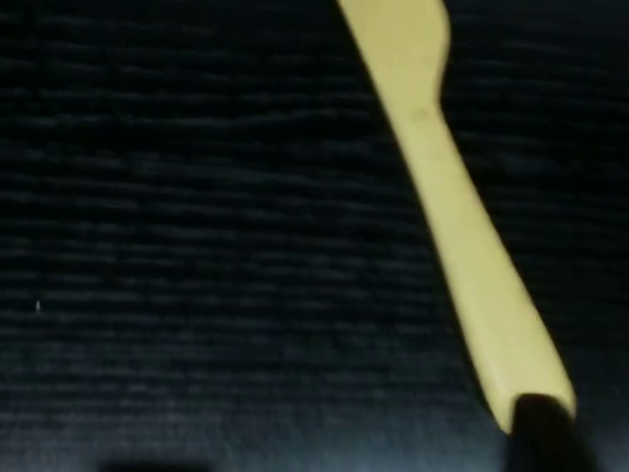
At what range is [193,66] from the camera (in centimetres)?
18.3

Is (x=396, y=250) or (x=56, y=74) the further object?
(x=396, y=250)

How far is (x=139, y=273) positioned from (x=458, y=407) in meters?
0.096

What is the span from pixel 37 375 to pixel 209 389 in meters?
0.041

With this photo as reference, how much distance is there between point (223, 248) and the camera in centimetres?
19.2

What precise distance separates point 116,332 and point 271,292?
0.039 metres

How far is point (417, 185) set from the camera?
8.04 inches

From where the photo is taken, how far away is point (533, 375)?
0.707ft

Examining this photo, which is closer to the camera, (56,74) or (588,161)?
(56,74)

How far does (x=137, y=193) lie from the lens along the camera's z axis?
184 mm

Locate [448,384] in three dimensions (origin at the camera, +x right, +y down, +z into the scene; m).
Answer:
(0.037, 0.042, 0.214)

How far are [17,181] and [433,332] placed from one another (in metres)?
0.113

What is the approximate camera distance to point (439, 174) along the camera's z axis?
0.205m

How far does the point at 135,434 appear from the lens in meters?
0.192

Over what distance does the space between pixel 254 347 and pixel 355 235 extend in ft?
0.129

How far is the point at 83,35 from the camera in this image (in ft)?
0.577

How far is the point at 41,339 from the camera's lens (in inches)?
7.21

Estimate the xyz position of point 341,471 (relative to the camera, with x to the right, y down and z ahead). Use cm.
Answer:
(0.7, 6.4, 20.7)

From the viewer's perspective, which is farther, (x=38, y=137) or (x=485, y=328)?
(x=485, y=328)

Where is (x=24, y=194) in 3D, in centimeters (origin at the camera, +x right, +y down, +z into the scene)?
(-6.6, -0.9, 17.7)
